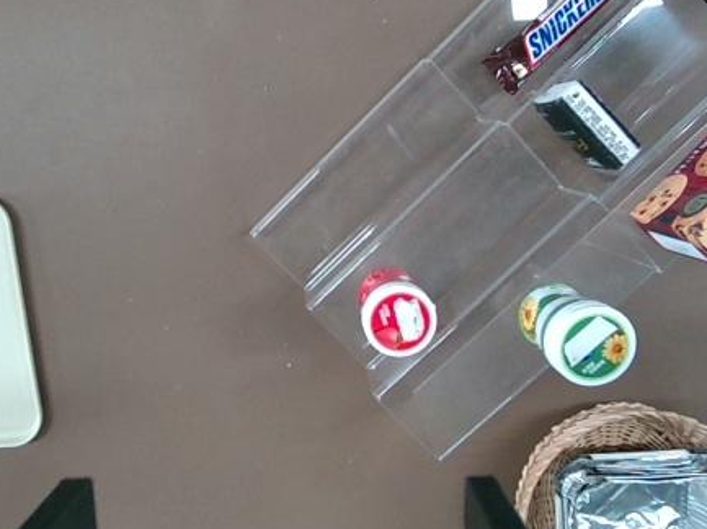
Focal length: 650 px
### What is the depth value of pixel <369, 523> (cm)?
That's 67.1 cm.

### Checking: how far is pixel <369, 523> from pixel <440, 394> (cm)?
I'd say 17.0 cm.

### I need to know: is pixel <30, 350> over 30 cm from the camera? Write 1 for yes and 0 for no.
1

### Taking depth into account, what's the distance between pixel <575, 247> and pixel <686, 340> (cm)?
Around 16.8 cm.

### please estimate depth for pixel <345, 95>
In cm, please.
59.5 cm, roughly.

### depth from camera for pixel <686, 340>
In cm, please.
Pixel <686, 340> sits about 64.3 cm away.

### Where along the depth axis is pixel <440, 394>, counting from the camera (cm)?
61.1 cm or so.

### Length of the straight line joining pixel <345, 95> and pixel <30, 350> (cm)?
It's about 39.7 cm.

